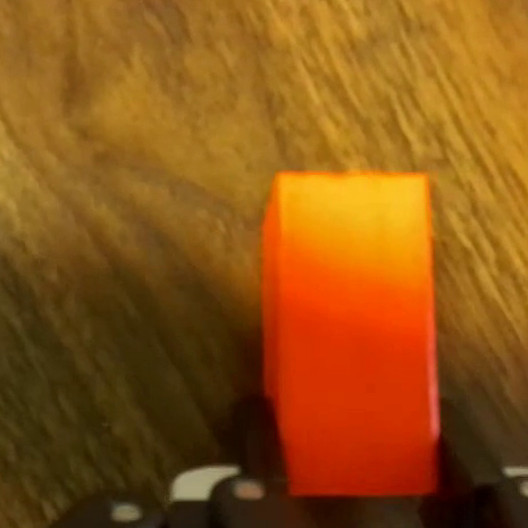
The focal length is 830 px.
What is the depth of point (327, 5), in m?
0.196
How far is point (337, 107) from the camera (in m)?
0.193
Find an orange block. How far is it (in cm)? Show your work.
Position in the image: (348, 221)
Edges: (346, 174), (355, 494)
Size in pixels = sqrt((355 - 346)^2 + (494 - 174)^2) = 320 px
Real size: about 6.0 cm
Depth = focal length * real size / size in pixels = 830 * 6.0 / 320 = 15.6 cm
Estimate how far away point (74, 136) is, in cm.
18.5
